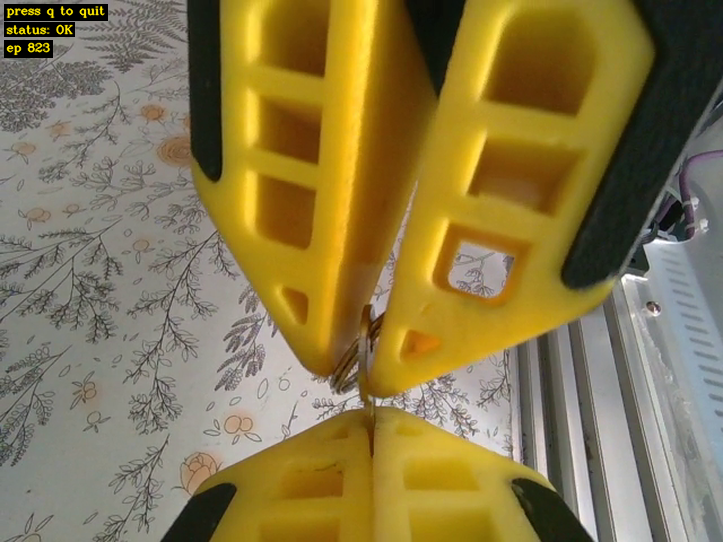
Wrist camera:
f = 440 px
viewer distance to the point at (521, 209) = 51 millimetres.
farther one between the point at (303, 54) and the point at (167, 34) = The point at (167, 34).
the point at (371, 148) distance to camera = 61 millimetres.
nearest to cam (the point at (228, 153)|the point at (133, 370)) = The point at (228, 153).
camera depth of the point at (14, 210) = 271 millimetres.
